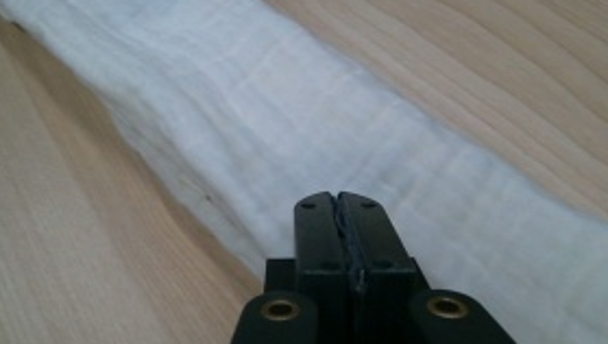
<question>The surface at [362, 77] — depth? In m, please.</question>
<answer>Approximately 0.162m</answer>
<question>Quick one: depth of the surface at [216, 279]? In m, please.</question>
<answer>Approximately 0.138m</answer>
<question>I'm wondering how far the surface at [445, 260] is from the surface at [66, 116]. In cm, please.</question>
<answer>Approximately 14.4cm</answer>
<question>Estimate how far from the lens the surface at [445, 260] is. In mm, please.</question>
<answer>Approximately 114mm</answer>
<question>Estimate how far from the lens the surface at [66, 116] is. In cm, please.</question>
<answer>Approximately 17.6cm</answer>
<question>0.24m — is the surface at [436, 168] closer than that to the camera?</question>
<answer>Yes</answer>
